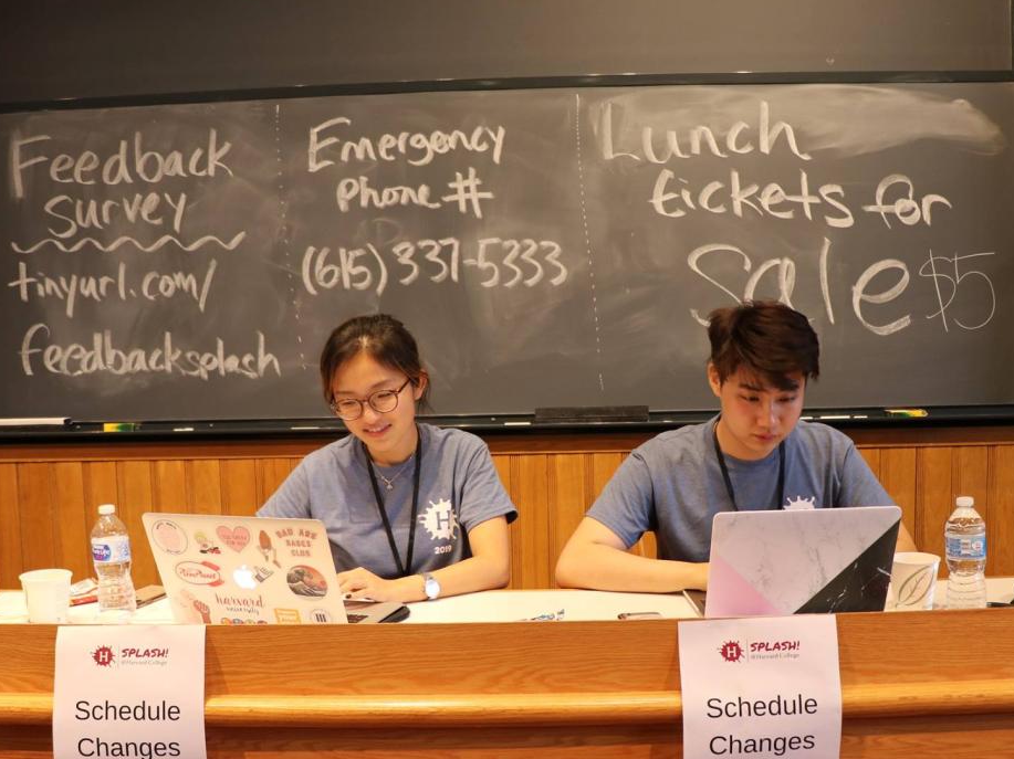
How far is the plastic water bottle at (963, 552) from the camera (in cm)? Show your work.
Edges: (965, 495), (965, 608)
Physical size ≈ 17.6 cm
Size in the image = 608 - 495 = 113 px
Focal length ≈ 930 px
Depth = focal length * physical size / size in the image = 930 * 17.6 / 113 = 144.8 cm
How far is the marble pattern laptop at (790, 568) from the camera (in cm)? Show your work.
Edges: (709, 564), (893, 560)
Physical size ≈ 22.4 cm
Size in the image = sqrt((893 - 709)^2 + (564 - 560)^2) = 184 px
Depth = focal length * physical size / size in the image = 930 * 22.4 / 184 = 113.2 cm
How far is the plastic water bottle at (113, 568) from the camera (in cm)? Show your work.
Edges: (105, 504), (118, 618)
Physical size ≈ 18.5 cm
Size in the image = sqrt((118 - 105)^2 + (618 - 504)^2) = 115 px
Depth = focal length * physical size / size in the image = 930 * 18.5 / 115 = 149.6 cm
